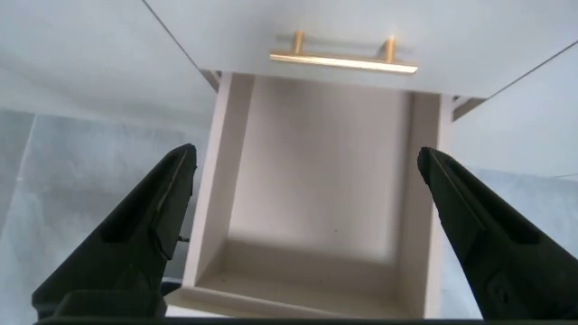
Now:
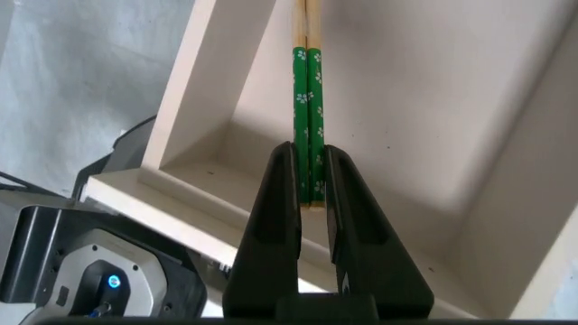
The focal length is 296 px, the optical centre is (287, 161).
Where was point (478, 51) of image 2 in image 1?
[369, 159]
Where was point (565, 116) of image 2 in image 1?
[418, 192]
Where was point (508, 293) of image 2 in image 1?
[421, 304]
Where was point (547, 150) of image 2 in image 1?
[417, 213]
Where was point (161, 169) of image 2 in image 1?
[195, 285]
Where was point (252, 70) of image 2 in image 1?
[235, 202]
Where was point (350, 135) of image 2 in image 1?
[310, 229]
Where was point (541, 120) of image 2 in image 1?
[412, 195]
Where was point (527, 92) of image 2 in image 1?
[404, 177]
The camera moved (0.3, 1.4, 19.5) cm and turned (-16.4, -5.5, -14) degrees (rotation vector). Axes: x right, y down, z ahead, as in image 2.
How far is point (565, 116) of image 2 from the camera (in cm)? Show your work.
Match in image 1: (418, 192)
Lens distortion: small
With the camera's turn undone = (418, 192) rotated by (16.4, 5.5, 14) degrees = (451, 143)
Parallax in x = 451 - 565 = -114 px
Pixels from centre = 451 - 287 = 164 px
Depth = (focal length * move right - pixels from centre * move ahead) / parallax = (296 * 0.3 - 164 * 19.5) / (-114) = (88.8 - 3198) / (-114) = -3109.2 / (-114) = 27.3 cm
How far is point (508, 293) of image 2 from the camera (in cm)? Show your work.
Match in image 1: (421, 304)
Lens distortion: small
With the camera's turn undone = (421, 304) rotated by (16.4, 5.5, 14) degrees = (414, 243)
Parallax in x = 414 - 508 = -94 px
Pixels from centre = 414 - 287 = 127 px
Depth = (focal length * move right - pixels from centre * move ahead) / parallax = (296 * 0.3 - 127 * 19.5) / (-94) = (88.8 - 2476.5) / (-94) = -2387.7 / (-94) = 25.4 cm
